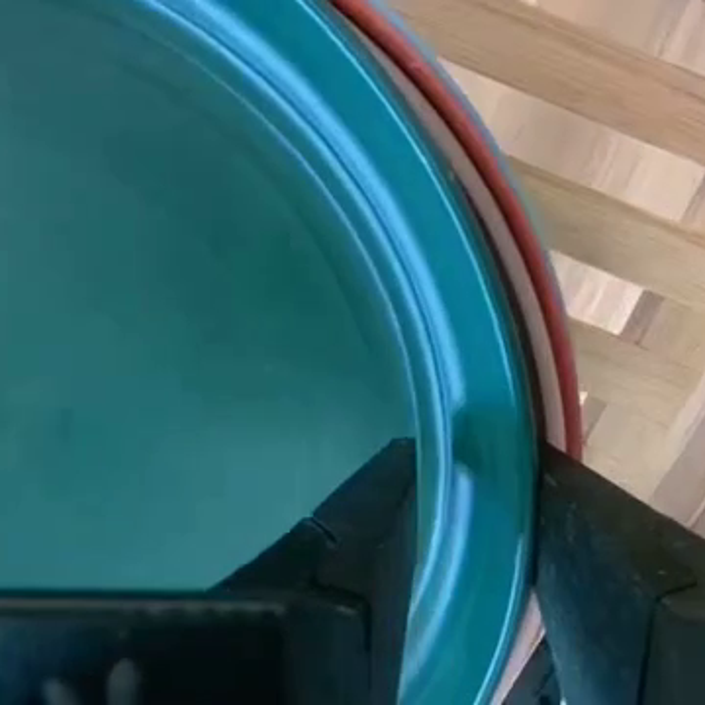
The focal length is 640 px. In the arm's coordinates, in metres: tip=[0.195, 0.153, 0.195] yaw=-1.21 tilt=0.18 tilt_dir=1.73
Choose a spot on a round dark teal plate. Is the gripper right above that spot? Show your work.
Round dark teal plate: pixel (83, 294)
Going straight down, the gripper lands at: (477, 468)
Offset right in the picture ≈ -0.076 m
Offset up in the picture ≈ 0.027 m
Picture right, in the arm's axes = (cos(yaw), sin(yaw)) = (cos(-1.21), sin(-1.21)) = (0.353, -0.936)
Picture up, in the arm's axes = (-sin(yaw), cos(yaw)) = (0.936, 0.353)
Move = offset right × picture right + offset up × picture up = -0.076 × (0.353, -0.936) + 0.027 × (0.936, 0.353) = (-0.002, 0.081) m
Goal = tip + move = (0.195, 0.153) + (-0.002, 0.081) = (0.193, 0.234) m
Length of the move = √((-0.002)² + 0.081²) = 0.081 m
Lined up (within 0.02 m)? 0.081 ≥ 0.02, so no
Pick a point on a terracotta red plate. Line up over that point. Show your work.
Terracotta red plate: pixel (559, 373)
Going straight down, the gripper lands at: (477, 468)
Offset right in the picture ≈ 0.012 m
Offset up in the picture ≈ 0.019 m
Picture right, in the arm's axes = (cos(yaw), sin(yaw)) = (cos(-1.21), sin(-1.21)) = (0.353, -0.936)
Picture up, in the arm's axes = (-sin(yaw), cos(yaw)) = (0.936, 0.353)
Move = offset right × picture right + offset up × picture up = 0.012 × (0.353, -0.936) + 0.019 × (0.936, 0.353) = (0.022, -0.005) m
Goal = tip + move = (0.195, 0.153) + (0.022, -0.005) = (0.217, 0.148) m
Length of the move = √(0.022² + (-0.005)²) = 0.023 m
Lined up before moving (within 0.02 m)? 0.023 ≥ 0.02, so no
